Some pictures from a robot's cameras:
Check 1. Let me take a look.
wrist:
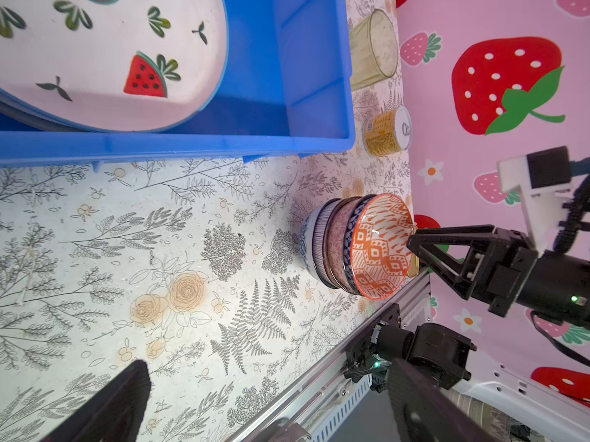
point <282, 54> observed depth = 35 centimetres.
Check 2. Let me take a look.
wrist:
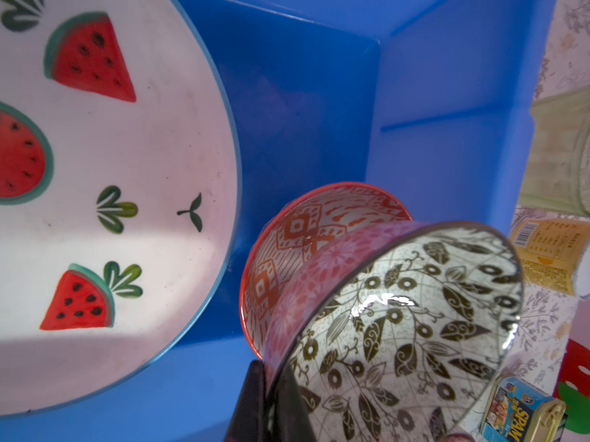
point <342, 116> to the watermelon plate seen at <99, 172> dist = 16 centimetres.
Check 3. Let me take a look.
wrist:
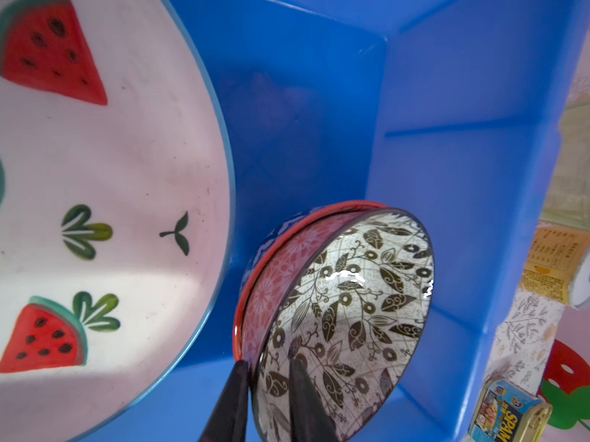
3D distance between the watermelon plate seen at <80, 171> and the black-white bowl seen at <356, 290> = 16 centimetres.
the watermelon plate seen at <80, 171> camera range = 9 centimetres.
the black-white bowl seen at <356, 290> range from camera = 16 centimetres.
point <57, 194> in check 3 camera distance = 9 centimetres.
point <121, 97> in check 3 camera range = 9 centimetres.
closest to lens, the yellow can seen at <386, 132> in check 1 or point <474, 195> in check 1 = The yellow can seen at <386, 132> in check 1.
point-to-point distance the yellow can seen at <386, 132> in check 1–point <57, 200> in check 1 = 48 centimetres.
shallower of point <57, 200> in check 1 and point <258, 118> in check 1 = Point <57, 200> in check 1.
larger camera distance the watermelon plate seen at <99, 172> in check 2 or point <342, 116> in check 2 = Point <342, 116> in check 2.
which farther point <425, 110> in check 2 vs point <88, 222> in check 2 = Point <425, 110> in check 2.
